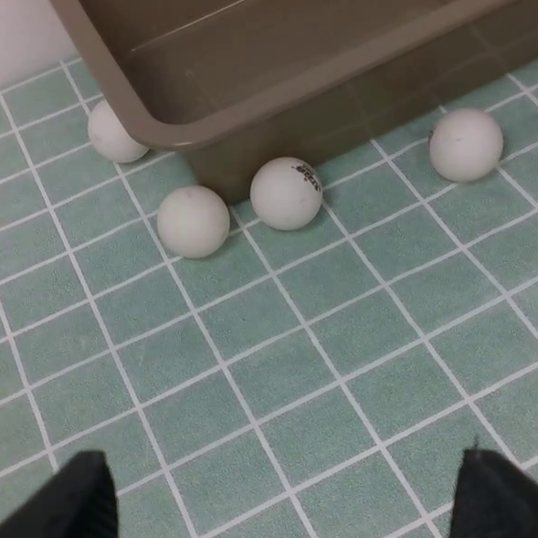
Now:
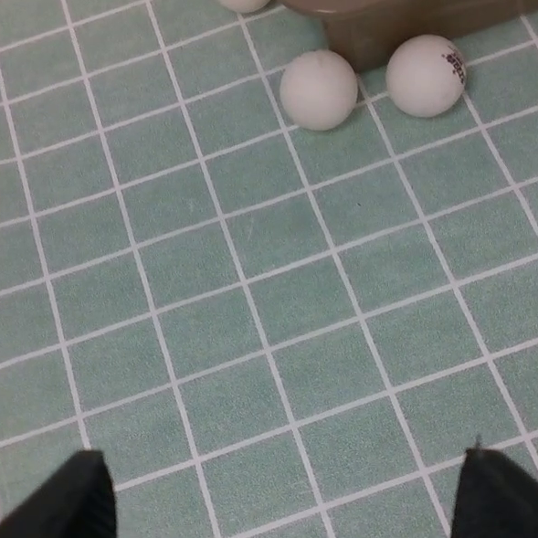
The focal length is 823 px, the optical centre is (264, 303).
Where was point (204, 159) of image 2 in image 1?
[93, 298]
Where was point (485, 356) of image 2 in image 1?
[378, 445]
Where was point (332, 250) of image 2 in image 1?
[221, 365]
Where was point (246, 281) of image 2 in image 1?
[140, 406]
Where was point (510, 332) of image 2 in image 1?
[398, 418]
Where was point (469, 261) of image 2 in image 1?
[351, 357]
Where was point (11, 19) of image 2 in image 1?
out of view
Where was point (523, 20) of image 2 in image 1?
[373, 143]
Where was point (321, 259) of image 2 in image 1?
[211, 375]
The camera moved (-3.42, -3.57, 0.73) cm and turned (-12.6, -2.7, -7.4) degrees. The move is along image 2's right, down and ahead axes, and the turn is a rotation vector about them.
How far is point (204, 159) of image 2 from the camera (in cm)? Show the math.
In image 1: (93, 298)
Lens distortion: small
With the camera's turn undone = (93, 298) rotated by (12.6, 2.7, 7.4) degrees = (143, 95)
Disparity in y = 95 - 159 = -64 px
Pixels from centre = 95 - 303 = -208 px
Depth = (focal length × move down - pixels from centre × move ahead) / disparity = (823 × (-3.57) - (-208) × 0.73) / (-64) = (-2938.11 - (-151.84)) / (-64) = -2786.27 / (-64) = 43.5 cm
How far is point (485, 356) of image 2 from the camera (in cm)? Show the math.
In image 1: (378, 445)
Lens distortion: small
With the camera's turn undone = (378, 445) rotated by (12.6, 2.7, 7.4) degrees = (408, 279)
Disparity in x = 408 - 485 = -77 px
Pixels from centre = 408 - 264 = 144 px
Depth = (focal length × move right - pixels from centre × move ahead) / disparity = (823 × (-3.42) - 144 × 0.73) / (-77) = (-2814.66 - 105.12) / (-77) = -2919.78 / (-77) = 37.9 cm
